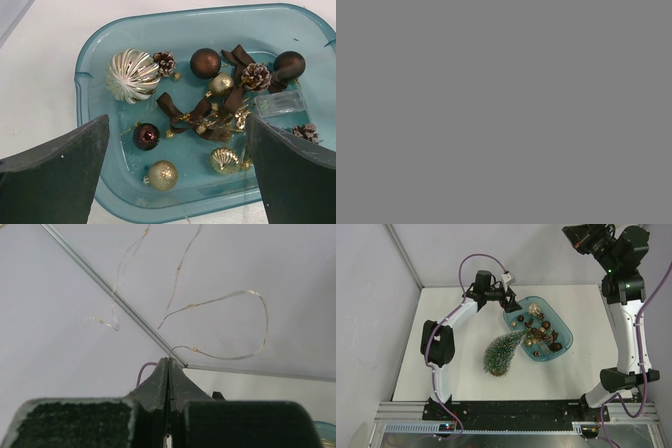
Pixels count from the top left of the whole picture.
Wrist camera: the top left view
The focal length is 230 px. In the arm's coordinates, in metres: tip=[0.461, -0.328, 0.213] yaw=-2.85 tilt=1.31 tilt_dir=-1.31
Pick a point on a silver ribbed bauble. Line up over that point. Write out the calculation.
Silver ribbed bauble: at (131, 75)
Spot straight below the gripper: (168, 159)
Offset right in the picture ≈ -0.050 m
Offset up in the picture ≈ 0.094 m
Picture right, in the arm's axes = (cos(yaw), sin(yaw)) = (cos(-2.85), sin(-2.85)) = (-0.958, -0.287)
Picture up, in the arm's axes = (-sin(yaw), cos(yaw)) = (0.287, -0.958)
Move = offset right × picture right + offset up × picture up = -0.050 × (-0.958, -0.287) + 0.094 × (0.287, -0.958) = (0.075, -0.076) m
New position = tip + move = (0.461, -0.328) + (0.075, -0.076) = (0.536, -0.404) m
Distance to move = √(0.075² + (-0.076)²) = 0.107 m
Lined up to begin with (within 0.02 m)? 0.107 ≥ 0.02, so no
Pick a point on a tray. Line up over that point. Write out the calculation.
Tray: at (165, 35)
Spot straight below the gripper: (168, 159)
Offset right in the picture ≈ -0.008 m
Offset up in the picture ≈ 0.173 m
Picture right, in the arm's axes = (cos(yaw), sin(yaw)) = (cos(-2.85), sin(-2.85)) = (-0.958, -0.287)
Picture up, in the arm's axes = (-sin(yaw), cos(yaw)) = (0.287, -0.958)
Move = offset right × picture right + offset up × picture up = -0.008 × (-0.958, -0.287) + 0.173 × (0.287, -0.958) = (0.057, -0.163) m
New position = tip + move = (0.461, -0.328) + (0.057, -0.163) = (0.518, -0.491) m
Distance to move = √(0.057² + (-0.163)²) = 0.173 m
Lined up to begin with (within 0.02 m)? 0.173 ≥ 0.02, so no
